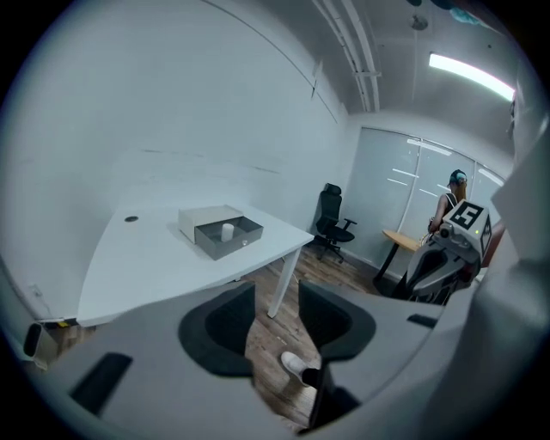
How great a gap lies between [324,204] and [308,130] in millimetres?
1237

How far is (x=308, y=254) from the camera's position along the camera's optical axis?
80.69 inches

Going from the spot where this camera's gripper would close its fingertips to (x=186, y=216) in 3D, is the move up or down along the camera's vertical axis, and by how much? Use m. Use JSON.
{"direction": "up", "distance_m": 0.064}

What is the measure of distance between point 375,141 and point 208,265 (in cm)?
289.2

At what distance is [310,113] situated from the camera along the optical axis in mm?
1180

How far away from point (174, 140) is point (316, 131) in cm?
151.5

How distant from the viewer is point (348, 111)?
1.917 metres

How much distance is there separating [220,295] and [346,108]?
3.125 meters

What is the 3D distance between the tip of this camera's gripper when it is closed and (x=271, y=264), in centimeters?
156.4

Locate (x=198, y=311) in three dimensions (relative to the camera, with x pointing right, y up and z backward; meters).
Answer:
(-0.046, -0.055, -0.061)

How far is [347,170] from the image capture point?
2.197 m

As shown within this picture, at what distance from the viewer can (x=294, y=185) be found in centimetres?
144.1

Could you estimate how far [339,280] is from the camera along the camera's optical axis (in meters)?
1.546

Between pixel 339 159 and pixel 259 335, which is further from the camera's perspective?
pixel 339 159

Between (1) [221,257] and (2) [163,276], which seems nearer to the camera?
(2) [163,276]

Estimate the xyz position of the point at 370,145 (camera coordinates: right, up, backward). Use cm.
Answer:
(170.7, 135.1, -184.5)

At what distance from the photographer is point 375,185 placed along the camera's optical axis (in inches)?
75.53

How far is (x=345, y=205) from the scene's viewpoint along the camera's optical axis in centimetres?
233.3

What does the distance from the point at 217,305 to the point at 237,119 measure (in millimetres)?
973

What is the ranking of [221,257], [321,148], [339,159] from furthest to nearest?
[339,159] > [321,148] > [221,257]

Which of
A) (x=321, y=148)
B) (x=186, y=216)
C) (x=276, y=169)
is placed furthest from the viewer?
(x=321, y=148)

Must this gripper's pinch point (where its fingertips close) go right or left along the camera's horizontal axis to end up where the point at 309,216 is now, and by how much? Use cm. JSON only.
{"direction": "right", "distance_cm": 54.7}

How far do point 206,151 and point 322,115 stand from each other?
1.551 metres

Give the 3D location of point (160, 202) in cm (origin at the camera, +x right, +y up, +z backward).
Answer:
(-62.7, 9.6, -55.6)

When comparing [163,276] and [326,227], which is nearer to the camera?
[163,276]

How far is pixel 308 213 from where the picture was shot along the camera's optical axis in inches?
79.06

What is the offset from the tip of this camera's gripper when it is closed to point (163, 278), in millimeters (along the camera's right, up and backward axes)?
(-274, -86, -122)
